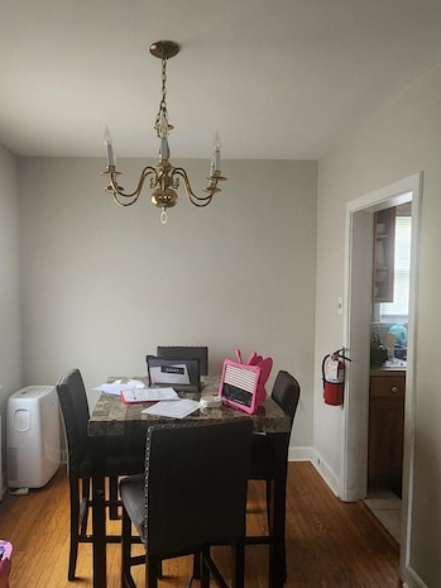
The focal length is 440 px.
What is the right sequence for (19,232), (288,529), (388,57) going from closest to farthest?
(388,57), (288,529), (19,232)

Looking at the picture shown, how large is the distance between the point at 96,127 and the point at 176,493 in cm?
226

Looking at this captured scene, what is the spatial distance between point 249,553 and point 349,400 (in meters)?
1.17

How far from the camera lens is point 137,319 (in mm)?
3563

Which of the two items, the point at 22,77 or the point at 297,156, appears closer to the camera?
the point at 22,77

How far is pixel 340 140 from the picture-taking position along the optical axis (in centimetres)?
316

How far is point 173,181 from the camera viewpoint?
1.97 meters

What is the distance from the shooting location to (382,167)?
2.56m

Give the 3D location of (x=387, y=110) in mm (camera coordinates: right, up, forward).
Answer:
(885, 981, 2500)

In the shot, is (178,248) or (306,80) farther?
(178,248)

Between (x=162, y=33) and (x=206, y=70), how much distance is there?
0.36m

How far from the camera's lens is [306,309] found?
12.2 ft

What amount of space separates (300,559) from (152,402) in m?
1.21

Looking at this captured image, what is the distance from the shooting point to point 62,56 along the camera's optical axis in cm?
188

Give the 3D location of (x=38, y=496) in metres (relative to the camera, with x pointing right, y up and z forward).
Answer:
(-1.30, -1.44, 2.99)

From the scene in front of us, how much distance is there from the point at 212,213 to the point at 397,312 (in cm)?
181

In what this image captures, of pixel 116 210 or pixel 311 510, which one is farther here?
pixel 116 210

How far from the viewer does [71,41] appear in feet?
5.76

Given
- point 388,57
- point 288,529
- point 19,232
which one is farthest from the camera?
point 19,232

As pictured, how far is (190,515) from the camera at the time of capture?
1.57 meters

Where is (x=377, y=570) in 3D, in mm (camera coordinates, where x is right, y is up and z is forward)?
(810, -1453, 2326)

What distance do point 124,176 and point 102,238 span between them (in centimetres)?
53

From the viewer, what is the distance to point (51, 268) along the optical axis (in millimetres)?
3459
